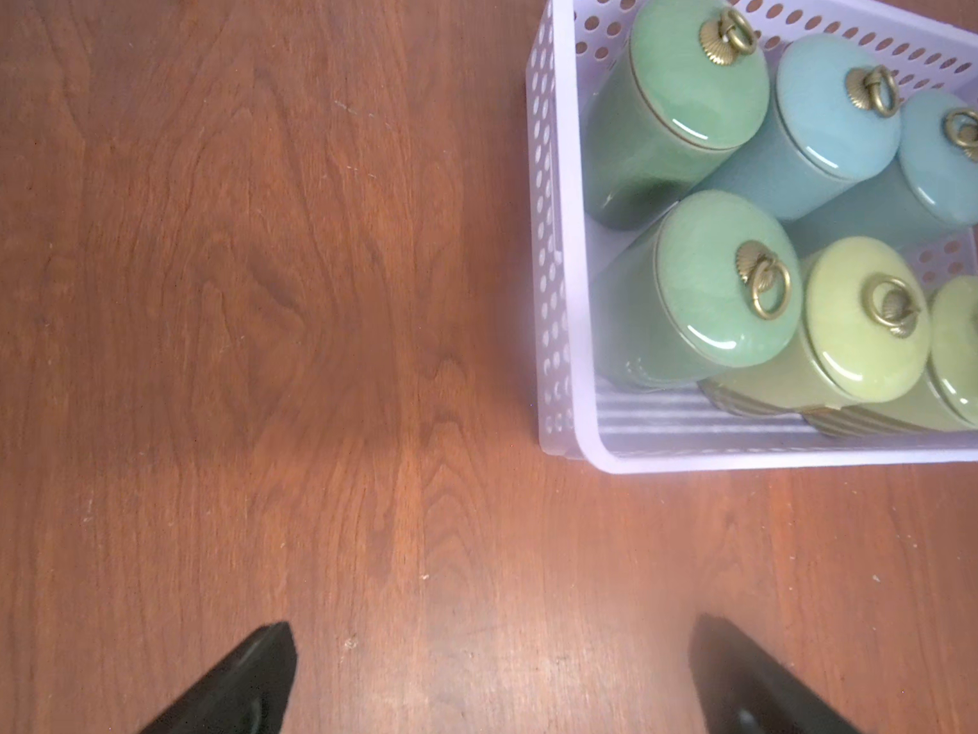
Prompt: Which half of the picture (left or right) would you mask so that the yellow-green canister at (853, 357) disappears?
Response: right

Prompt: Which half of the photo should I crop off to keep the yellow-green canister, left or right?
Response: left

